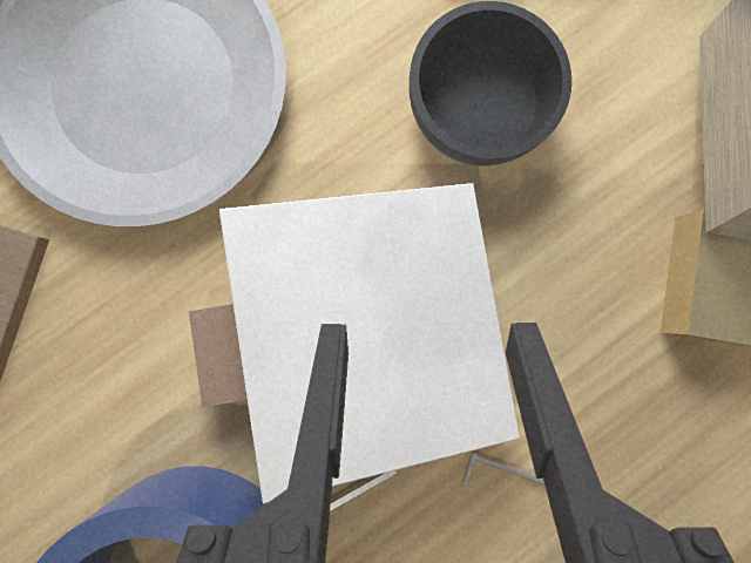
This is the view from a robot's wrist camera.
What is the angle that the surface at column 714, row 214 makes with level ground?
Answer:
90 degrees.
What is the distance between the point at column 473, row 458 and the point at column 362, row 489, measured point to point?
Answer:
5.2 cm.
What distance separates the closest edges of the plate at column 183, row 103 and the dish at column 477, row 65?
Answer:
5.6 cm.
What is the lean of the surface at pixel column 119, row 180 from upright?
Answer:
69 degrees.
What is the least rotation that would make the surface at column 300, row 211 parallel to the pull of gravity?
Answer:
76 degrees.
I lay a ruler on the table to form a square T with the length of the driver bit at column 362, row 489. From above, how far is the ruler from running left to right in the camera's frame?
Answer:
57 degrees.
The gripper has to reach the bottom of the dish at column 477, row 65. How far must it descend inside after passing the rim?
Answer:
2.2 cm.
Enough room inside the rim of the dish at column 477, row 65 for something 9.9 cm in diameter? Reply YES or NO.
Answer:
NO.
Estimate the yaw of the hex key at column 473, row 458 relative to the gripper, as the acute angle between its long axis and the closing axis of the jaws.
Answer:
20 degrees.
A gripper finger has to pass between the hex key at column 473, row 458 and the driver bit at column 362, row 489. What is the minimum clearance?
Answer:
2.9 cm.
